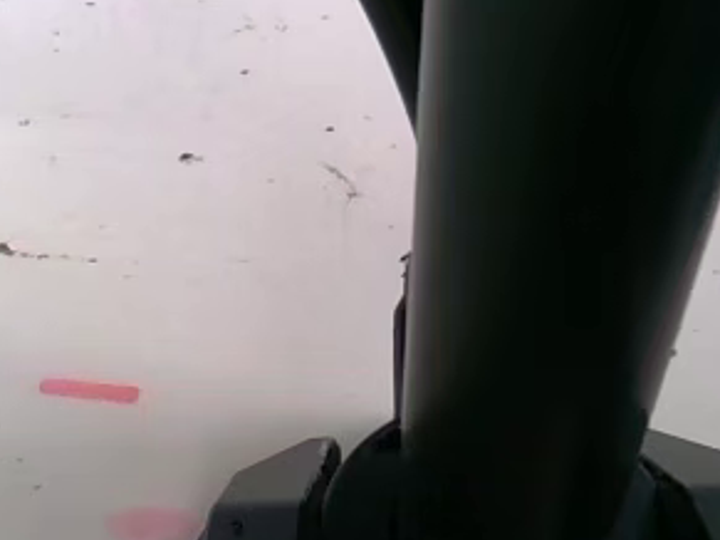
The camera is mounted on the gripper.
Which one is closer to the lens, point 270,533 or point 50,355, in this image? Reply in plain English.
Point 270,533 is the nearer one.
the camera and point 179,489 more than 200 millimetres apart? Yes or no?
No.
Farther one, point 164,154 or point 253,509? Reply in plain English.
Point 164,154.
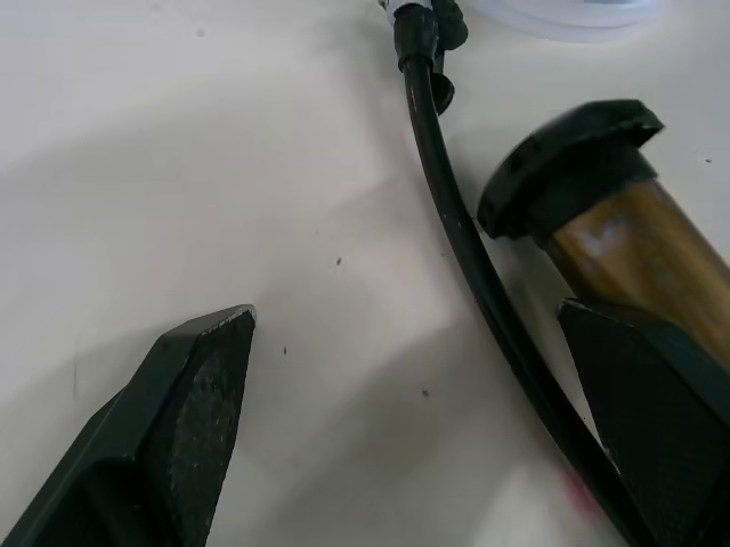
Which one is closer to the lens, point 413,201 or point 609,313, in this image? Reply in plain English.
Point 609,313 is the nearer one.
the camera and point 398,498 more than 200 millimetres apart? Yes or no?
No.
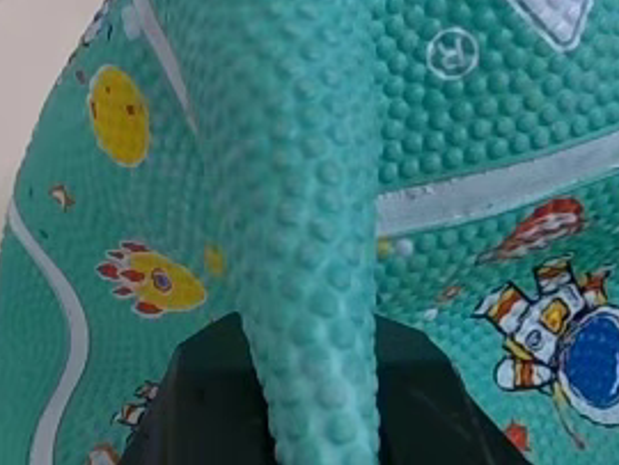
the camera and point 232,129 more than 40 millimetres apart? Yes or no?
Yes.
